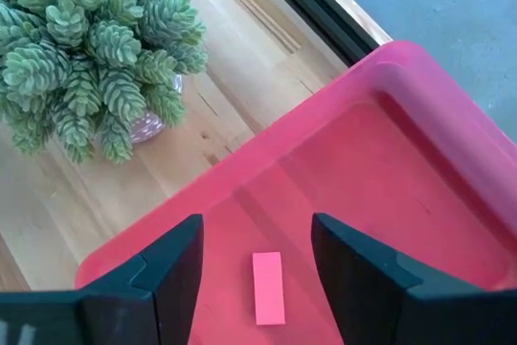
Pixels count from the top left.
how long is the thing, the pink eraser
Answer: about 5.1 centimetres
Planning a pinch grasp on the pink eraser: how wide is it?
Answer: about 2.1 centimetres
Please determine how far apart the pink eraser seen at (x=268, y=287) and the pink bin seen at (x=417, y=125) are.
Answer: about 16.9 centimetres
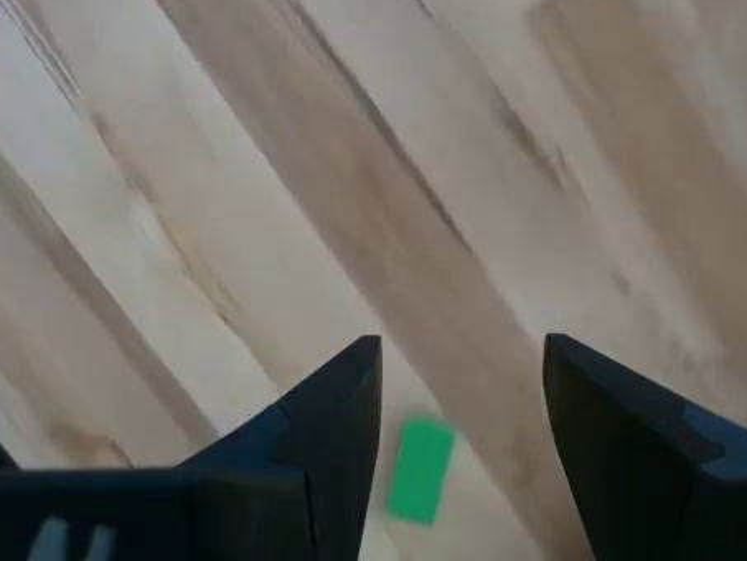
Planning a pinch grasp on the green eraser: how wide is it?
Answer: about 2.1 centimetres
